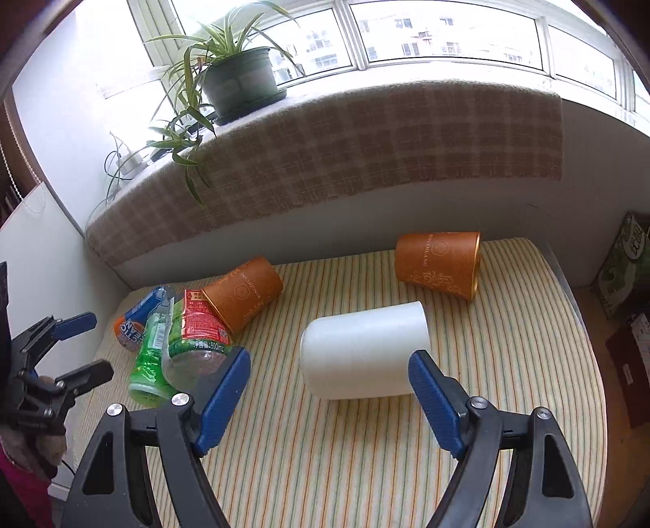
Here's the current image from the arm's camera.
Input: Point <120, 346> and the toppled white cup at <363, 351>: which one is nearer to the camera?
Output: the toppled white cup at <363, 351>
Input: Say whether point <537, 285> is located less than 40 cm from the camera that shot this. Answer yes or no.
Output: yes
Input: distance camera point <540, 302>
Output: 20.0 cm
